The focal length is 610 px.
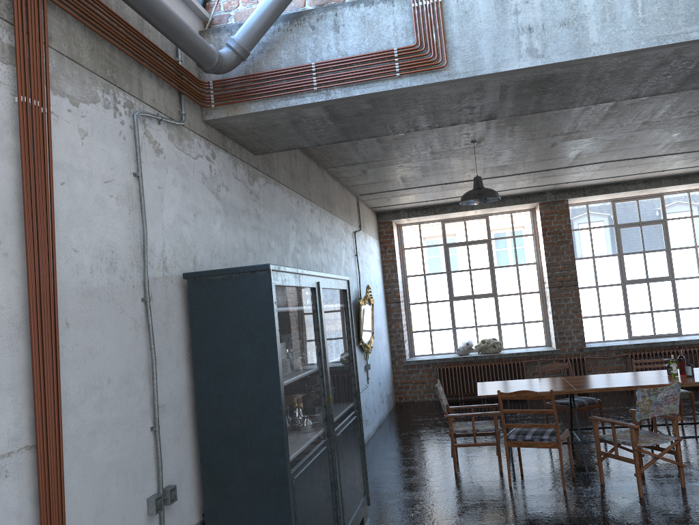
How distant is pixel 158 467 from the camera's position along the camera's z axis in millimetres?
3265

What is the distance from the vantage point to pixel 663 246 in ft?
39.9

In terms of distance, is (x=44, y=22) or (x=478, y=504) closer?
(x=44, y=22)

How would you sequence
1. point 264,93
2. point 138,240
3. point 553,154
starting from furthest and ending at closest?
1. point 553,154
2. point 264,93
3. point 138,240

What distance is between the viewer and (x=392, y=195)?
1073 centimetres

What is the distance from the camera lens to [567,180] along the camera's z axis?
10797 millimetres

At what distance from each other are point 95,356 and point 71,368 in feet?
0.60

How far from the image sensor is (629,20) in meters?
3.81

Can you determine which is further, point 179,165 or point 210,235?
point 210,235

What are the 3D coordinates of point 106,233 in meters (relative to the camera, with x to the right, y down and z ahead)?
(-1.23, -0.15, 3.06)

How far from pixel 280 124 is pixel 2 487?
3129 mm

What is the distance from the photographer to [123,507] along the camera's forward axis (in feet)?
9.70

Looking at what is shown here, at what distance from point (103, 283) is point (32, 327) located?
1.93 feet

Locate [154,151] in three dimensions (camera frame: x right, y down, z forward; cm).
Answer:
(-117, -67, 363)

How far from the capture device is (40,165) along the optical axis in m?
2.57

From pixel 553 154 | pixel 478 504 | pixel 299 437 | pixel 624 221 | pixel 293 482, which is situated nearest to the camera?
pixel 293 482

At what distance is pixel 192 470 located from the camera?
144 inches

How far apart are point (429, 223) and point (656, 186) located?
4433 mm

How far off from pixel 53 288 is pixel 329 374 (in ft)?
8.57

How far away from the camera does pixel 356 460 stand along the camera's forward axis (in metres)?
5.48

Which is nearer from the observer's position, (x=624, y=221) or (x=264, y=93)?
(x=264, y=93)

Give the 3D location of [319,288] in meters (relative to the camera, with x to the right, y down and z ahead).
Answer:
(-0.23, 0.21, 4.76)

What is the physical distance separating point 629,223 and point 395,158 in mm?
6636
